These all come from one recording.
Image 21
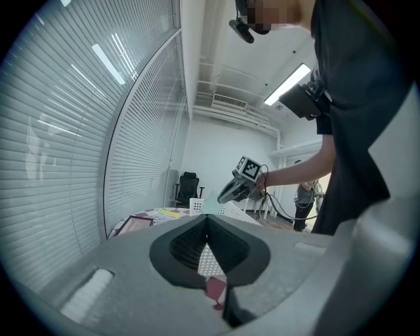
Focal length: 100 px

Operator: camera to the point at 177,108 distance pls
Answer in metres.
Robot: 1.33 m
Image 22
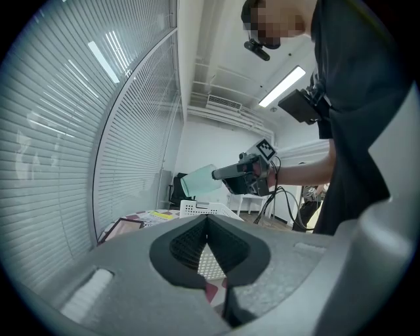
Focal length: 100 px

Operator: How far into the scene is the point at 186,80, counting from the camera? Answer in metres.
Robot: 1.49 m
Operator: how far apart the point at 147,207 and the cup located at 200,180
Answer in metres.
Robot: 1.14 m
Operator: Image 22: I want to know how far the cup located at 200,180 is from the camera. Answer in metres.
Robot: 0.26 m
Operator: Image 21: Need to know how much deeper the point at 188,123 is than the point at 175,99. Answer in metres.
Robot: 1.40 m
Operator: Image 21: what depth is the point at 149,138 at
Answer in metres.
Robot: 0.75 m
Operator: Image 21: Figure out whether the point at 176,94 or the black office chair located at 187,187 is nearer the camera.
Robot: the point at 176,94
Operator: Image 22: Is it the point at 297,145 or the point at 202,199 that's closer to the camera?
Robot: the point at 297,145
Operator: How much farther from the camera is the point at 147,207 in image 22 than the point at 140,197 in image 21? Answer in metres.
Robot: 0.29 m
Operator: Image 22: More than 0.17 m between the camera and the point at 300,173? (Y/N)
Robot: Y
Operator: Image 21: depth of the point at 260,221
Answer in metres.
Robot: 2.33 m
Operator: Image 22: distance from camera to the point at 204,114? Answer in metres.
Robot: 2.59 m
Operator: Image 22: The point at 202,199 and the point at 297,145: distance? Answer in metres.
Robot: 2.93 m
